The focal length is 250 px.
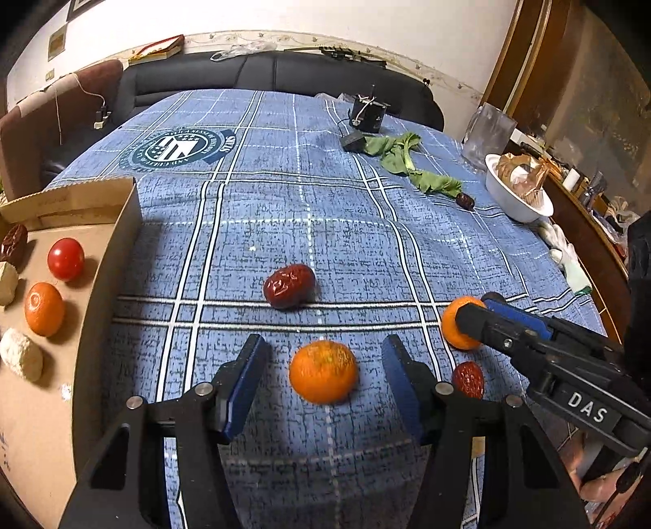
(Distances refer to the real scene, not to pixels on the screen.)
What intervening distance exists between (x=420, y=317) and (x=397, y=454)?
91 millimetres

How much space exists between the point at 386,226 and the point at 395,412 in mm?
138

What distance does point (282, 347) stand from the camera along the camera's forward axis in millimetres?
128

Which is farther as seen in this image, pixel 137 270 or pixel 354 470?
pixel 137 270

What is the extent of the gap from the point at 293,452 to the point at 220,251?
0.426 ft

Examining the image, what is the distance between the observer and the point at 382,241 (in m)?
0.189

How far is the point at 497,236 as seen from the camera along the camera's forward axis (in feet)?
0.862

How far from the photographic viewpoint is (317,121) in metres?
0.369

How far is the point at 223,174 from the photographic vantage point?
21.8 centimetres

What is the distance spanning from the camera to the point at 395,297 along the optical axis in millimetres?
166

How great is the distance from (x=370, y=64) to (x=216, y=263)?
134.8 centimetres

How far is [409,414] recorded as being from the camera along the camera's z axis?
7.4 centimetres

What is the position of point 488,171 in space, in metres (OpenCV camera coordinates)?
(0.263, -0.165, 0.315)

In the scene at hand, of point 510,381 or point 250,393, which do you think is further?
point 510,381

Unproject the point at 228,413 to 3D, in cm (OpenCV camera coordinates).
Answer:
(-3.1, 4.4, 6.7)

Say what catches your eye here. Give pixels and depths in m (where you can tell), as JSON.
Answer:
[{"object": "red jujube", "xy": [289, 286], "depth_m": 0.134}, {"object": "cardboard box", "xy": [118, 228], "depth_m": 0.110}, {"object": "blue plaid tablecloth", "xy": [326, 204], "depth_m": 0.213}, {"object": "mandarin", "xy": [324, 377], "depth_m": 0.101}, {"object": "cherry tomato", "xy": [65, 259]}]

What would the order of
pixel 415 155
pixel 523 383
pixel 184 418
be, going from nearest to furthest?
pixel 184 418, pixel 523 383, pixel 415 155

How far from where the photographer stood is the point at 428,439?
6.1cm
